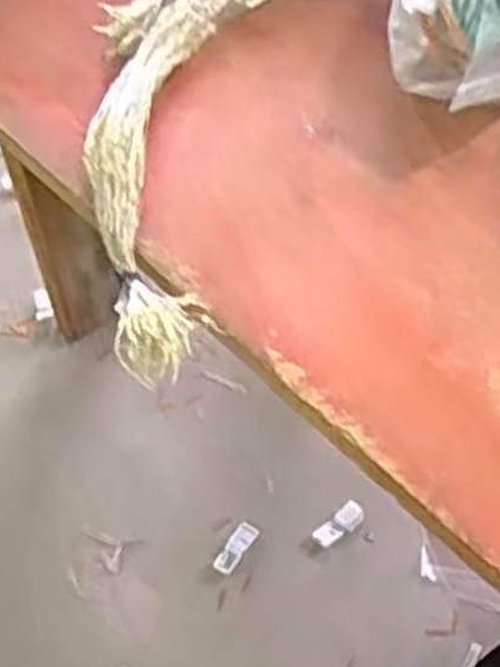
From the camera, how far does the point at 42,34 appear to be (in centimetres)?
52.6

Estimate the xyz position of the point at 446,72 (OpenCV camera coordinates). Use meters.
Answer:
(0.082, -0.108, 0.419)

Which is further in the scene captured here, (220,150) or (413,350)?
(220,150)

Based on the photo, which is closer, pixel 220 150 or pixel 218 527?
pixel 220 150

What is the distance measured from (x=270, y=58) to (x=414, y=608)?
55.7cm

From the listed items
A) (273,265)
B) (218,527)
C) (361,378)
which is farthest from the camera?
(218,527)

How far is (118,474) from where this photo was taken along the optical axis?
97.9cm

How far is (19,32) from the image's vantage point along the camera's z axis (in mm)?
524

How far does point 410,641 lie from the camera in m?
0.859

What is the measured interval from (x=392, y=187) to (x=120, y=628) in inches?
22.37

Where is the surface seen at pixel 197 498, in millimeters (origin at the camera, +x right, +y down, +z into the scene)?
(-54, 168, 961)

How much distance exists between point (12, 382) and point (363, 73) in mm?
678

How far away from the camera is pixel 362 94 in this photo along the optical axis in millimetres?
490

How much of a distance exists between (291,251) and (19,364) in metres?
0.719

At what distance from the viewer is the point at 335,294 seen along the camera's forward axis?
40.7cm

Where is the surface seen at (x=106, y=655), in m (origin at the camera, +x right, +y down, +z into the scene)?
(-0.132, 0.294, 0.846)

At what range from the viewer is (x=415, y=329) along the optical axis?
392 millimetres

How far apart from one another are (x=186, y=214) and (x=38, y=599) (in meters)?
0.563

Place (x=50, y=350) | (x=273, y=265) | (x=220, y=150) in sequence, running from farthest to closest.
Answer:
(x=50, y=350), (x=220, y=150), (x=273, y=265)

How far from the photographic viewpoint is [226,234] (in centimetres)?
42.8

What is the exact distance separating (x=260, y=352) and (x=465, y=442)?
88 mm

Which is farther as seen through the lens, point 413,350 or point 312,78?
point 312,78

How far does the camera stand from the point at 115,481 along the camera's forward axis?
97.4 cm
